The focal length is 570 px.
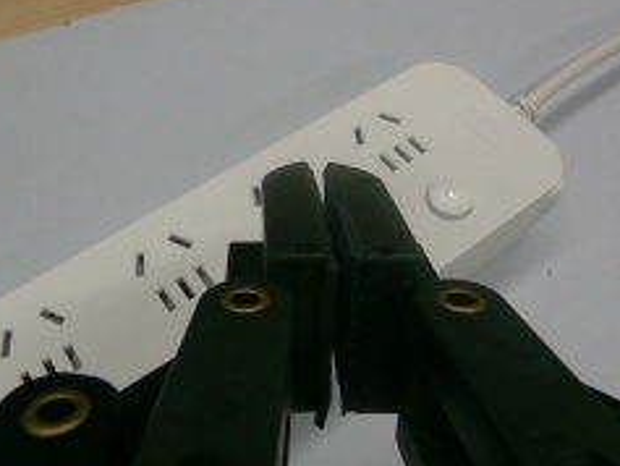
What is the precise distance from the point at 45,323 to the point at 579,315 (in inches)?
6.84

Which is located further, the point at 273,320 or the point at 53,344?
the point at 53,344

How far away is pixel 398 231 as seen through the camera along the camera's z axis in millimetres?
90

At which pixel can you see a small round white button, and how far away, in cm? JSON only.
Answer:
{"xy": [453, 200], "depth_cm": 17.8}

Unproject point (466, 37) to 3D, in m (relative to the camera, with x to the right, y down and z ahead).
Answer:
(0.073, -0.091, 0.270)

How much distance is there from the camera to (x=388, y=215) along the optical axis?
9.4 centimetres

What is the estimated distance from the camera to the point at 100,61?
0.247 meters

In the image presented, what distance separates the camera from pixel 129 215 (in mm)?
208

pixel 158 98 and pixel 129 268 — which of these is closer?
pixel 129 268

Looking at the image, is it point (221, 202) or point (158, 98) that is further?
point (158, 98)

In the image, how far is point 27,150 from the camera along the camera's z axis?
0.722ft

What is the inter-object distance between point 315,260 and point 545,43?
0.777 feet

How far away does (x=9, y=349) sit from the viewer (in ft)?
0.483

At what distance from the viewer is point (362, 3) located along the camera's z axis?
279 millimetres

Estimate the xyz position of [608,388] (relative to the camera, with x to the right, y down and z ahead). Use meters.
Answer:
(0.097, 0.051, 0.189)

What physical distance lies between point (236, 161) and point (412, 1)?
0.424 feet

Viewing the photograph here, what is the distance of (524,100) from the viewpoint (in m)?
0.216

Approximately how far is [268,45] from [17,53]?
11.2cm
